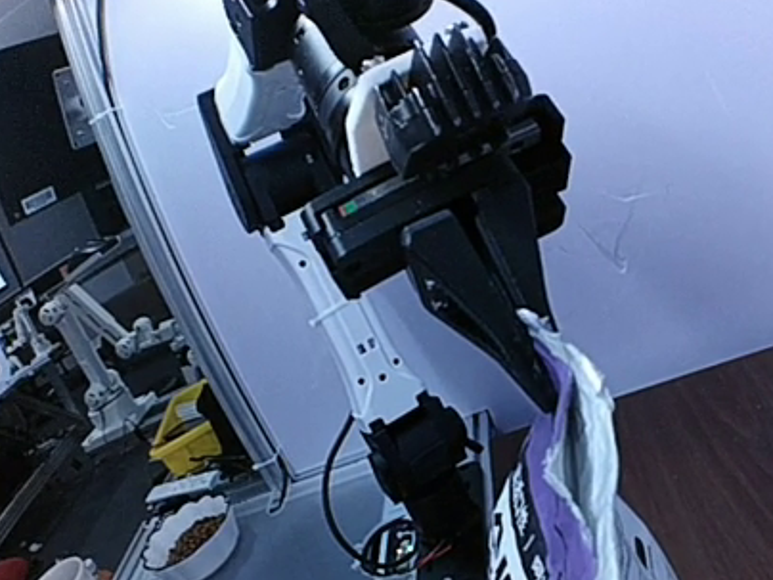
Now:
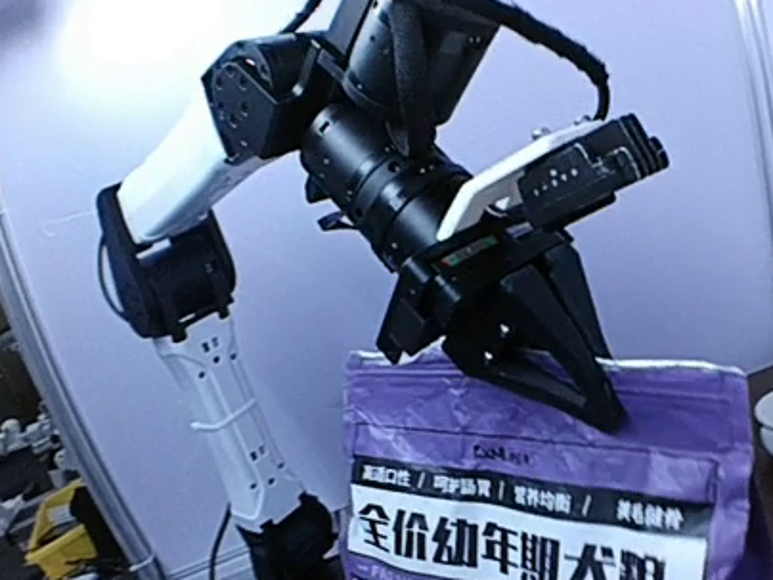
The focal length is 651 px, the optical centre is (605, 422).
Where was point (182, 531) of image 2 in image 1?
[309, 430]
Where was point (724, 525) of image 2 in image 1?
moved
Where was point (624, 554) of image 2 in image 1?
moved
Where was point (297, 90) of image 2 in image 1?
moved
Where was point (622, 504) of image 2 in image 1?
moved
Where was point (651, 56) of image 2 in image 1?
out of view
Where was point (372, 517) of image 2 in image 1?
moved
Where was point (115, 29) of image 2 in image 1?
out of view
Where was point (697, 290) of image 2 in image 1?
out of view
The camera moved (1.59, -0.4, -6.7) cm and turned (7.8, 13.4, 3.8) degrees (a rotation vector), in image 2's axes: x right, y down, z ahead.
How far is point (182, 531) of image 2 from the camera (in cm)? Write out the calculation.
Match in image 1: (309, 430)
Lens distortion: too large to triangulate
Estimated depth ≈ 71.4 cm
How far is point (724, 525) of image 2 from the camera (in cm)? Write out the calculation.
Match in image 1: it moved, so can't triangulate
Estimated depth ≈ 26.5 cm
